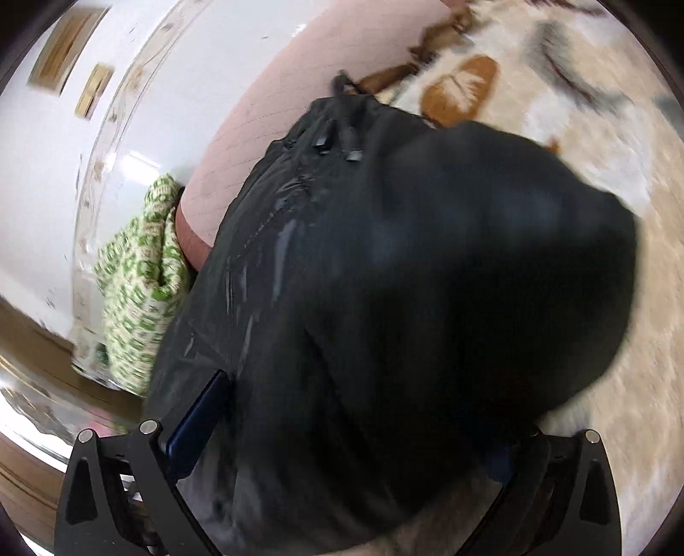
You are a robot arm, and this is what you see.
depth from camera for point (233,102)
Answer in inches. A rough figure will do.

approximately 20 inches

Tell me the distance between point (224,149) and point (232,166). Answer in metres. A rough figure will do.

approximately 0.04 metres

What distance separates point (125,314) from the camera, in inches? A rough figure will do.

approximately 16 inches

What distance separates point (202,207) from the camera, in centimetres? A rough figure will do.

approximately 42 centimetres

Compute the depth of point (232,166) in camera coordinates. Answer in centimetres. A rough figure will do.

approximately 38 centimetres

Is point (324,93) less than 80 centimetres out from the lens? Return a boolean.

true

